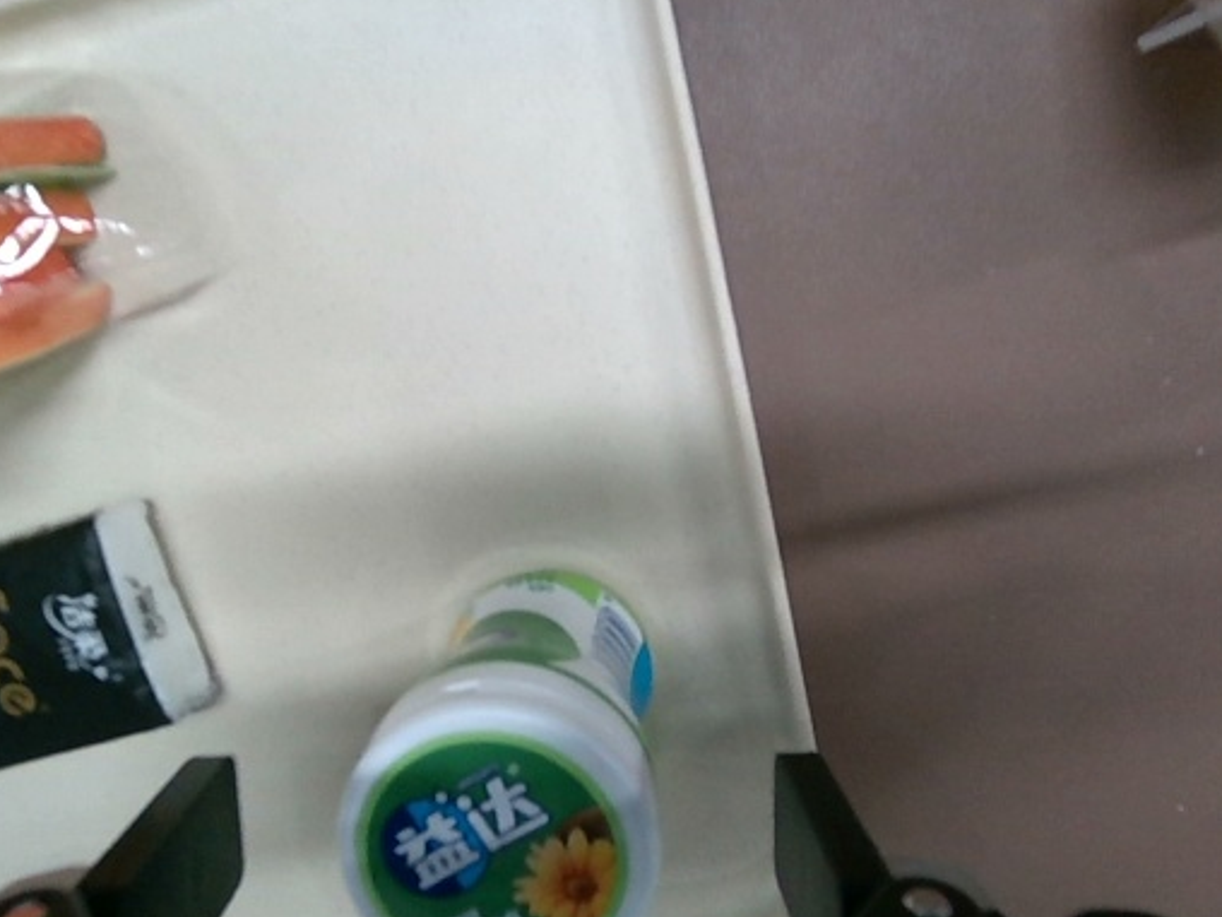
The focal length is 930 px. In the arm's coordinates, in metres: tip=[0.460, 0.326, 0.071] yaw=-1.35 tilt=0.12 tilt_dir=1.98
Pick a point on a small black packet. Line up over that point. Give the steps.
Small black packet: pixel (46, 643)
Spot straight below the gripper: (515, 765)
Offset right in the image ≈ -0.120 m
Offset up in the image ≈ 0.001 m
Image right, in the arm's axes = (cos(yaw), sin(yaw)) = (cos(-1.35), sin(-1.35)) = (0.219, -0.976)
Image up, in the arm's axes = (-sin(yaw), cos(yaw)) = (0.976, 0.219)
Move = offset right * image right + offset up * image up = -0.120 * (0.219, -0.976) + 0.001 * (0.976, 0.219) = (-0.025, 0.117) m
Target = tip + move = (0.460, 0.326) + (-0.025, 0.117) = (0.435, 0.443) m
Distance to move = sqrt((-0.025)^2 + 0.117^2) = 0.120 m
Lined up before the move (within 0.02 m)? 0.120 >= 0.02, so no
